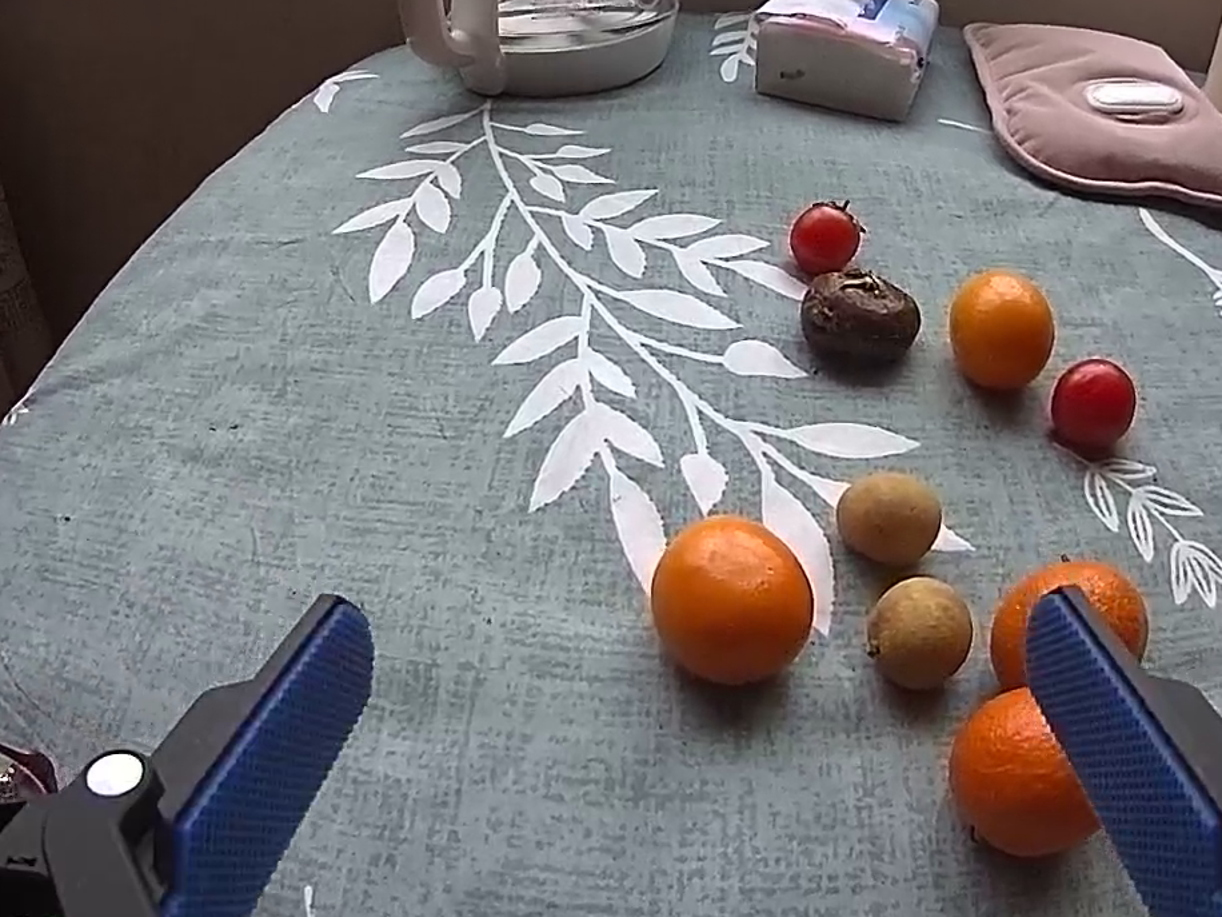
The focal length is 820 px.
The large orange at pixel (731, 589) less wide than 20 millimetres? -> no
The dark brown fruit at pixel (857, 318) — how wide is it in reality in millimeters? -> roughly 41 millimetres
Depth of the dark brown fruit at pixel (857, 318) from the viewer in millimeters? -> roughly 275 millimetres
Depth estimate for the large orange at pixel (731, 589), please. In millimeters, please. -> roughly 176 millimetres
